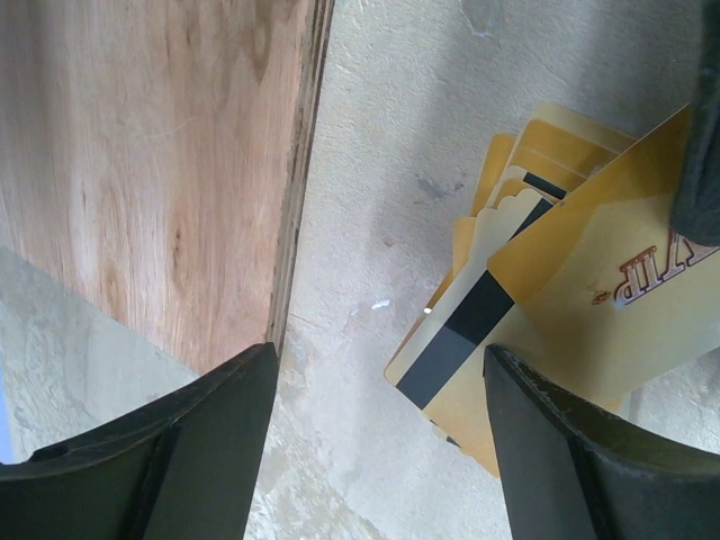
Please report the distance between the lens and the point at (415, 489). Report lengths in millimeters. 217 millimeters
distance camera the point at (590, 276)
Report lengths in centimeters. 12.5 centimeters
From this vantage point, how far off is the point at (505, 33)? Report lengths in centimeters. 14.4 centimeters
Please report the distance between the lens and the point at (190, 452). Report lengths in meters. 0.088 meters
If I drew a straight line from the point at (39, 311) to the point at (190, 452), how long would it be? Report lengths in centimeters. 34.0 centimeters
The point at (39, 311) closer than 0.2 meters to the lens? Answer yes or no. No
